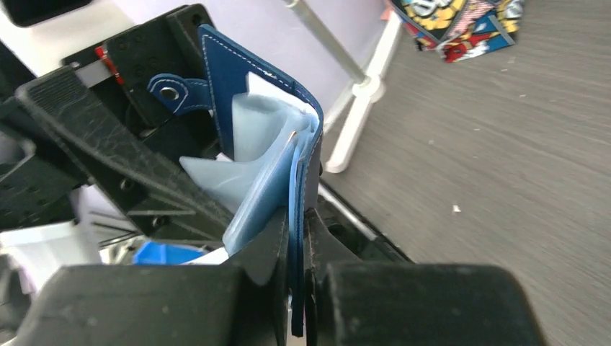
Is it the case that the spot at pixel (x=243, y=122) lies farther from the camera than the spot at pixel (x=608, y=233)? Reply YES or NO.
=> NO
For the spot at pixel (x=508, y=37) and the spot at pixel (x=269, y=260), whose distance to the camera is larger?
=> spot at pixel (x=508, y=37)
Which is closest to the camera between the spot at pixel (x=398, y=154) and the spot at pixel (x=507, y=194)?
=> spot at pixel (x=507, y=194)
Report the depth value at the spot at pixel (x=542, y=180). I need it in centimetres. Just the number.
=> 39.4
